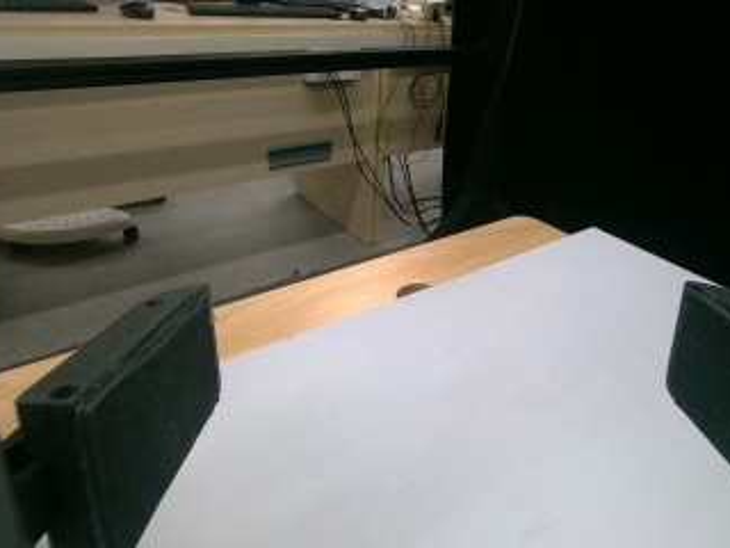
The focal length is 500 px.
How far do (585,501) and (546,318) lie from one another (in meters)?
0.18

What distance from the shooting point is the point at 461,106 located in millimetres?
1424

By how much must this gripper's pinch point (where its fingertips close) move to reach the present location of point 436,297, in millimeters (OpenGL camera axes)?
(51, -14, -335)

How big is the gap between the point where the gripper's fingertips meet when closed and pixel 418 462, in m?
0.21

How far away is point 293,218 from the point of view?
2035mm

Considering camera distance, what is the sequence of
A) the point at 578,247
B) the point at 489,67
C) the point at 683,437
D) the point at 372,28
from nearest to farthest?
the point at 683,437 → the point at 578,247 → the point at 489,67 → the point at 372,28

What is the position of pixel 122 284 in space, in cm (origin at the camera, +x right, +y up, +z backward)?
(-75.5, -3.2, -157.6)

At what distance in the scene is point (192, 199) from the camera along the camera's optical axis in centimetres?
214.1

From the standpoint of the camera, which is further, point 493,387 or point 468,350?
point 468,350

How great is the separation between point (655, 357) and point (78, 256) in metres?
1.79

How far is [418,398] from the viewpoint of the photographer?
13.41 inches

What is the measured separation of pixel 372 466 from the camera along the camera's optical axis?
29.2 cm

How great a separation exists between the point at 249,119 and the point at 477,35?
2.190ft

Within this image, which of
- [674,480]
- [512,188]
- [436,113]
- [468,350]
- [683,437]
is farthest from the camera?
[436,113]

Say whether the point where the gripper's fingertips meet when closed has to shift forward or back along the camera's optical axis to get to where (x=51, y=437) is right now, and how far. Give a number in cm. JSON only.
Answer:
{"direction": "back", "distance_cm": 5.4}

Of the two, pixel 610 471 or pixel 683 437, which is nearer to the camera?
pixel 610 471

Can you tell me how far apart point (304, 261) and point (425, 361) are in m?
1.40

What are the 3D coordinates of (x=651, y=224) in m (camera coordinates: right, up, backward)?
(0.784, 0.134, -1.310)

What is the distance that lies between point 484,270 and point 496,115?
1.04 m

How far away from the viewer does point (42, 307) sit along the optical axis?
1.47 m

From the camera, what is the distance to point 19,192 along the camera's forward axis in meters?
1.19

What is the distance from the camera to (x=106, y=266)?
166.9 cm

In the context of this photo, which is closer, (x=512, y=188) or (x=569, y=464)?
(x=569, y=464)

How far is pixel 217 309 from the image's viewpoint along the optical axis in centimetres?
45.7

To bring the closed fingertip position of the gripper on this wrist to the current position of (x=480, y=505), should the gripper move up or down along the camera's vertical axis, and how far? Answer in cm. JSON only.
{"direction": "down", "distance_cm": 12.1}

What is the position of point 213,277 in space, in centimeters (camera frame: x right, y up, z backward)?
(-48.8, -1.1, -162.5)

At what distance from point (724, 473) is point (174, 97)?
1.32m
